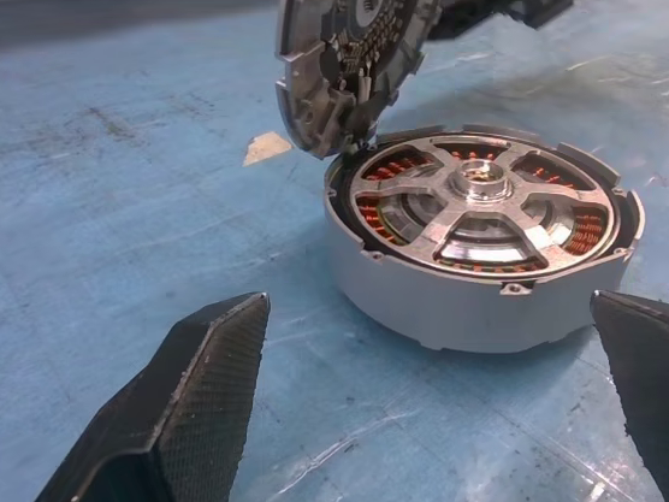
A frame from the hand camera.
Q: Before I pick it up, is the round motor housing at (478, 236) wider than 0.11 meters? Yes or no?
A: No.
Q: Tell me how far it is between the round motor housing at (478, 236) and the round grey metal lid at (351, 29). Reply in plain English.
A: My estimate is 0.069 meters.
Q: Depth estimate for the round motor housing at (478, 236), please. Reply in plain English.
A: The depth is 0.130 meters.
